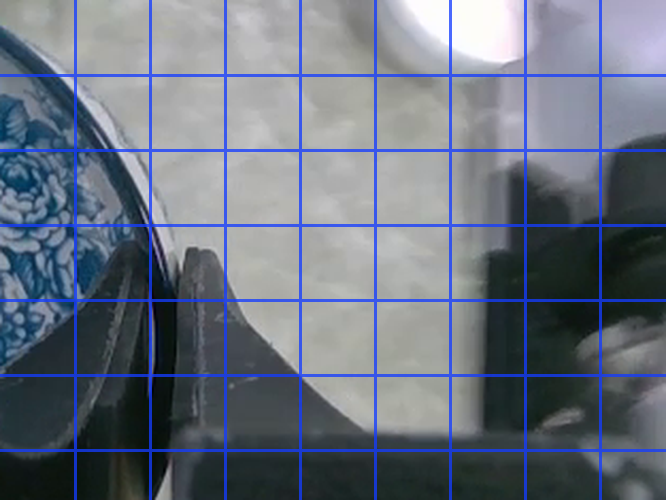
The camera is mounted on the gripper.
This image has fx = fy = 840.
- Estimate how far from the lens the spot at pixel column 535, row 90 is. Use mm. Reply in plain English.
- 689 mm from the camera.
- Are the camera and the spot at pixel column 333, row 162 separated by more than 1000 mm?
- No.
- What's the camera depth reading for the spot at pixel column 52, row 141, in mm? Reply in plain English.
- Close to 149 mm.
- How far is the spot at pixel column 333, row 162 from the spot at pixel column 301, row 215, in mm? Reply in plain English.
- Approximately 51 mm.
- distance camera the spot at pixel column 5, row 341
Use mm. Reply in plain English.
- Approximately 160 mm.
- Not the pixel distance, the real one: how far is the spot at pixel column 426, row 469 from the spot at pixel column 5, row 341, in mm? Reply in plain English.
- Roughly 143 mm.
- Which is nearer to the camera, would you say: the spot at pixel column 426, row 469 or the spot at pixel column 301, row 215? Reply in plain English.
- The spot at pixel column 426, row 469 is in front.
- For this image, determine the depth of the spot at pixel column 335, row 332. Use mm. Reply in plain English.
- The spot at pixel column 335, row 332 sits about 489 mm away.
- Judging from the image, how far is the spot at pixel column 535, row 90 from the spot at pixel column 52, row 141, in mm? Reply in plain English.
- Best guess: 590 mm.
